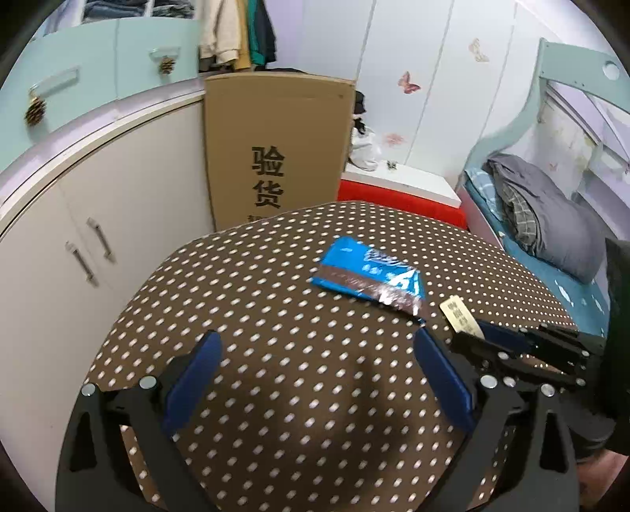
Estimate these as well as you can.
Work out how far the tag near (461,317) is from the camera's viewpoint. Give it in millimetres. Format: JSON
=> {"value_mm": 173}
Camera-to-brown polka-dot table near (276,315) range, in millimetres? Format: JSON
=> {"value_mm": 168}
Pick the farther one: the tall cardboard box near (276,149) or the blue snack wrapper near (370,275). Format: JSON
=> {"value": "tall cardboard box"}
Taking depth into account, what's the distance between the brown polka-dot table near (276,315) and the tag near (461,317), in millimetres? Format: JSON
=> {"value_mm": 150}
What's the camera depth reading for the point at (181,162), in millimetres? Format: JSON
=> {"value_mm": 592}
